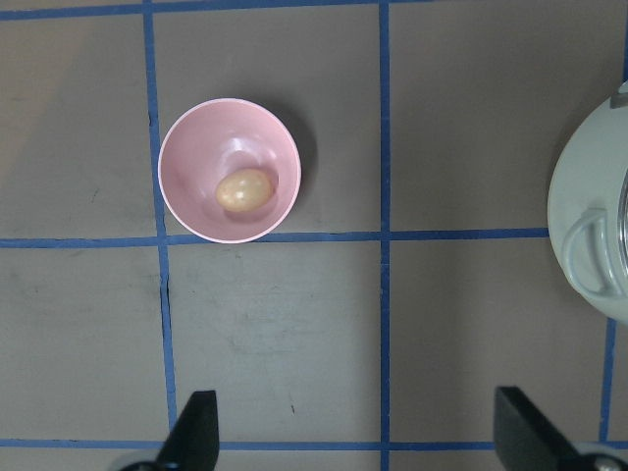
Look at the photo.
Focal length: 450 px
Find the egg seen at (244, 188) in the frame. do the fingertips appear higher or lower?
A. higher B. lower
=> B.
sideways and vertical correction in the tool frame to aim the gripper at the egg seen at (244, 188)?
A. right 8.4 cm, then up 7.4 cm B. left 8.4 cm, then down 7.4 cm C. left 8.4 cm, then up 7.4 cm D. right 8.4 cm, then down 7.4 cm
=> C.
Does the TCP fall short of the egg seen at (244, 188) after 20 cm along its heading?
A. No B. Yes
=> B.
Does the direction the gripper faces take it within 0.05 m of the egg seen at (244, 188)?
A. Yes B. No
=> B.
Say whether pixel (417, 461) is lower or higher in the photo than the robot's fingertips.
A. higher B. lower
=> B.
